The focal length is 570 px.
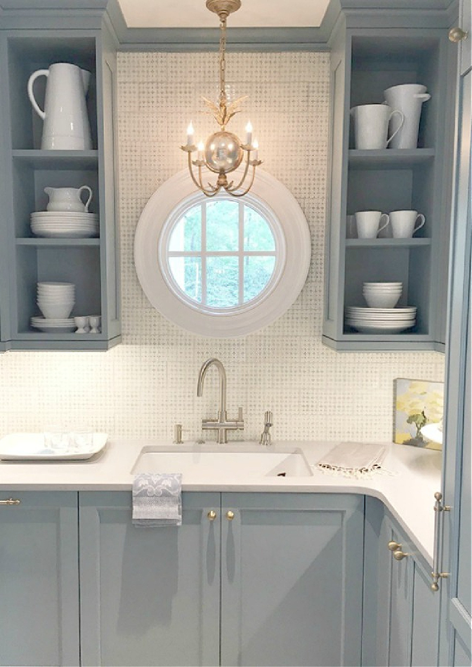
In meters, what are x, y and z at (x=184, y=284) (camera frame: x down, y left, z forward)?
(-0.22, 0.23, 2.51)

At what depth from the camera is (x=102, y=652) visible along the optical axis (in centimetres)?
208

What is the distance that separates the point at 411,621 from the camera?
66.2 inches

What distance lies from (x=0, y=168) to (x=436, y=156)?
5.44 feet

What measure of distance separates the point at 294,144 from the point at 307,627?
1.93 metres

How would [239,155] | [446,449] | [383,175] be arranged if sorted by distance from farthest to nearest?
[383,175] > [239,155] > [446,449]

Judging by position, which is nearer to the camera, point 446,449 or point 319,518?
point 446,449

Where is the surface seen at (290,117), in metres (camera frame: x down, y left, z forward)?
(-0.93, -0.24, 2.43)

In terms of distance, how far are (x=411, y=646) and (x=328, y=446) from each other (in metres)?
0.93

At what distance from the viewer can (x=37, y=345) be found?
88.3 inches

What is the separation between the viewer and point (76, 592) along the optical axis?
81.1 inches

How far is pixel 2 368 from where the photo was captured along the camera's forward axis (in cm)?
253

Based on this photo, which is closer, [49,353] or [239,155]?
[239,155]

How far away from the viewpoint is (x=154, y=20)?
2.25 m

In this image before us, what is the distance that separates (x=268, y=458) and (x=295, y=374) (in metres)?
0.39

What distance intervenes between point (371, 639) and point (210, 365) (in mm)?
1207

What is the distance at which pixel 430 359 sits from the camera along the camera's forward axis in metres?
2.53

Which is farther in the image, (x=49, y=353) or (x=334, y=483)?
(x=49, y=353)

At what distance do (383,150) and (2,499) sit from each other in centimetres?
192

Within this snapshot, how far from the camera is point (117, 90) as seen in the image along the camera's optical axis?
242 cm

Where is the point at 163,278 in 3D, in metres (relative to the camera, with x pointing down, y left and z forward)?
(-0.24, 0.32, 2.47)

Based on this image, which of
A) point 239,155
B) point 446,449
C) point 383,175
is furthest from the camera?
point 383,175

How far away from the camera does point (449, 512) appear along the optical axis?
1348mm
